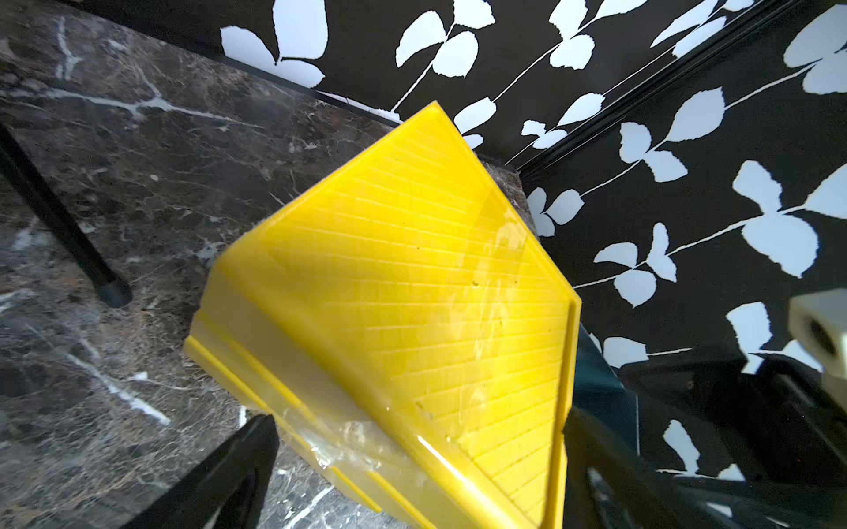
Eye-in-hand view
Query: how far do the fingers have to go forward to get to the yellow box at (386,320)
Result: Approximately 1.7 inches.
Query: how to center the jaws on the yellow box? left or right, up or down, how much
Result: 0.5 inches to the left and 0.2 inches up, roughly.
